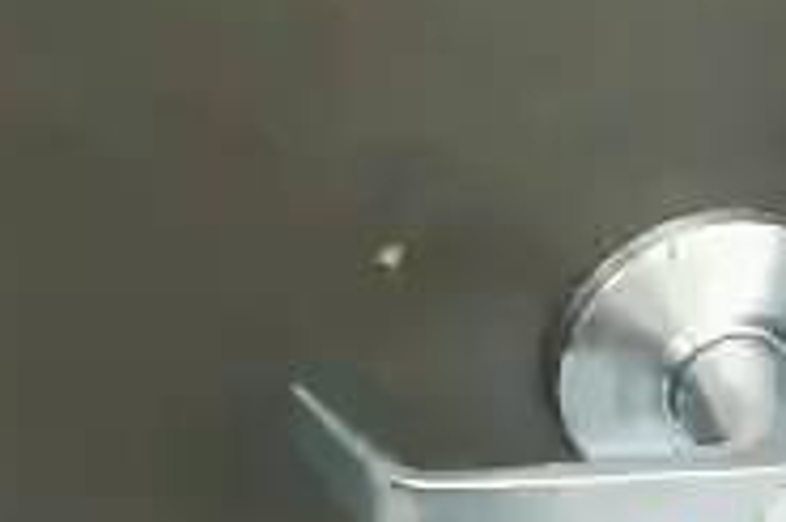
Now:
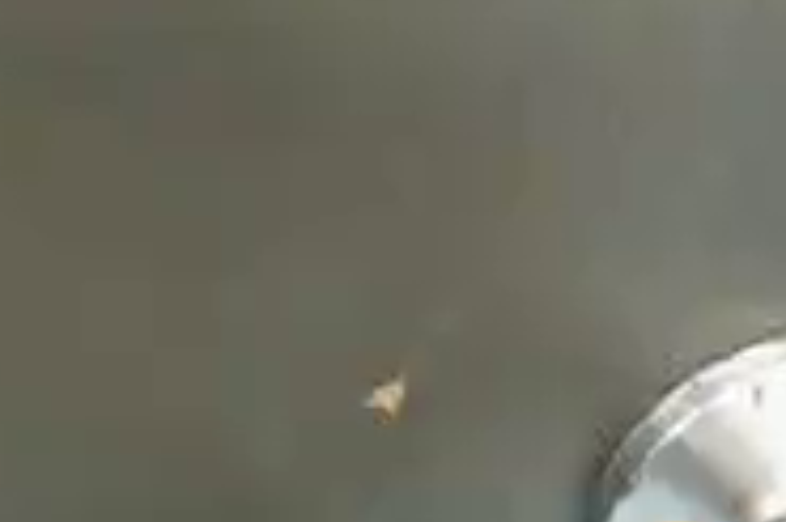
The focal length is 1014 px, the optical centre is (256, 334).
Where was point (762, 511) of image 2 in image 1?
[679, 346]
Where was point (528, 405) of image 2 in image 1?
[498, 266]
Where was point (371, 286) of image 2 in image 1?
[378, 168]
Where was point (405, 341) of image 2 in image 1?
[403, 213]
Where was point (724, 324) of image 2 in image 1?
[645, 204]
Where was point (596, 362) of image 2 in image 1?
[550, 232]
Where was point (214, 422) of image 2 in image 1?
[257, 277]
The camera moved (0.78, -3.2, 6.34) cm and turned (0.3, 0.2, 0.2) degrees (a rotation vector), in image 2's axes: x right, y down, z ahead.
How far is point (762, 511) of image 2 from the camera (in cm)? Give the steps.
In image 1: (679, 346)
Lens distortion: small
Corrected for the turn = (679, 346) rotated by (-0.3, -0.2, -0.2) degrees = (675, 350)
Parallax in y = 350 - 511 = -161 px
Pixels from centre = 350 - 334 = 16 px
Depth = (focal length * move down - pixels from centre * move ahead) / parallax = (1014 * (-3.2) - 16 * 6.34) / (-161) = (-3244.8 - 101.44) / (-161) = -3346.24 / (-161) = 20.8 cm
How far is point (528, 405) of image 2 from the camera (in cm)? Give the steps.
In image 1: (498, 266)
Lens distortion: small
Corrected for the turn = (498, 266) rotated by (-0.3, -0.2, -0.2) degrees = (494, 271)
Parallax in y = 271 - 405 = -134 px
Pixels from centre = 271 - 334 = -63 px
Depth = (focal length * move down - pixels from centre * move ahead) / parallax = (1014 * (-3.2) - (-63) * 6.34) / (-134) = (-3244.8 - (-399.42)) / (-134) = -2845.38 / (-134) = 21.2 cm
